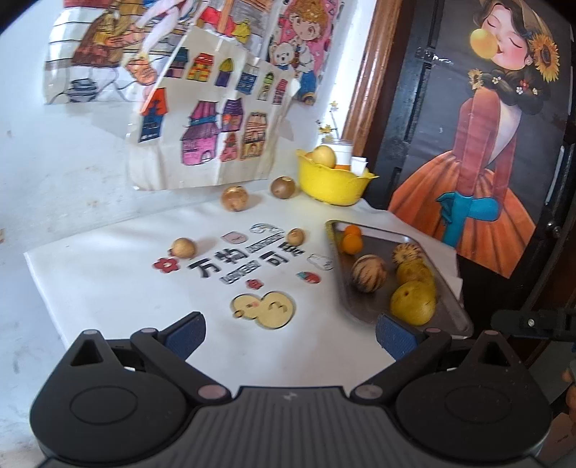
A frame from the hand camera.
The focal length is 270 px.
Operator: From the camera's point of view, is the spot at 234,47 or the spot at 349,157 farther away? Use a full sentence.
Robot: Of the spot at 349,157 and the spot at 234,47, the one sitting further away is the spot at 349,157.
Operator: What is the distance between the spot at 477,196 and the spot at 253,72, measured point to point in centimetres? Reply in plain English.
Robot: Straight-line distance, the spot at 477,196 to the spot at 253,72: 83.2 cm.
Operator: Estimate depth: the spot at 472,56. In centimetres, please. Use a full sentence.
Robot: In this image, the depth of the spot at 472,56 is roughly 59.1 cm.
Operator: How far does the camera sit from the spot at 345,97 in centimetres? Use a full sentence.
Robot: The distance from the camera to the spot at 345,97 is 67.6 cm.
